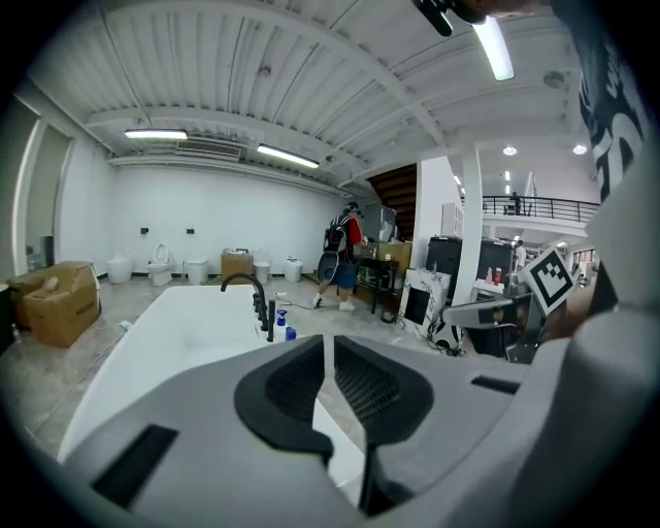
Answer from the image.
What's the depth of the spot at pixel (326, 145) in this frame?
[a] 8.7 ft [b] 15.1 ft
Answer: a
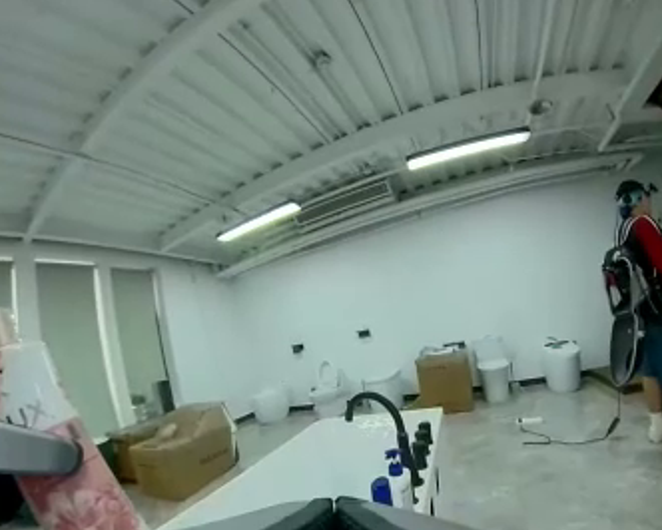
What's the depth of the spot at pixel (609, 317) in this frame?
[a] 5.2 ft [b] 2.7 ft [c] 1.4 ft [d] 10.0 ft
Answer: d
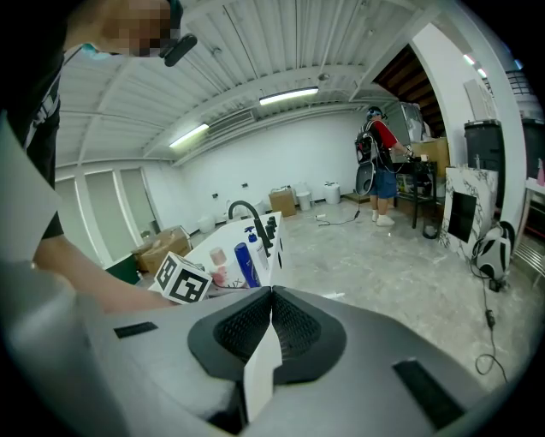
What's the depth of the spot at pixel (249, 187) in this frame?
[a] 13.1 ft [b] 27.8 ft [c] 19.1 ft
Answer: a
